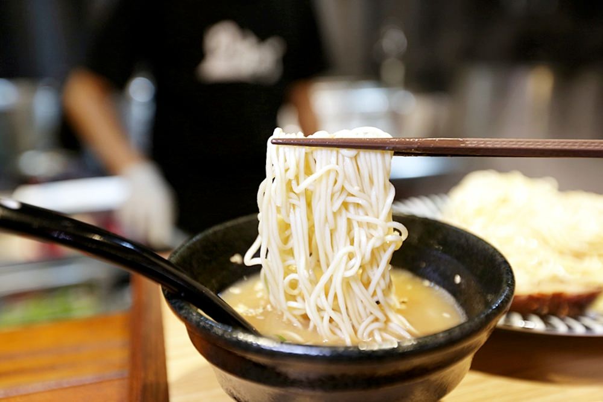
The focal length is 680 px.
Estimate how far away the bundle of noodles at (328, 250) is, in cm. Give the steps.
Opposite edges: (328, 147), (328, 341)
True size ≈ 8.5 cm
Apparent size = 341 − 147 = 194 px
Distance from the camera = focal length × true size ÷ apparent size = 680 × 8.5 ÷ 194 = 29.8 cm
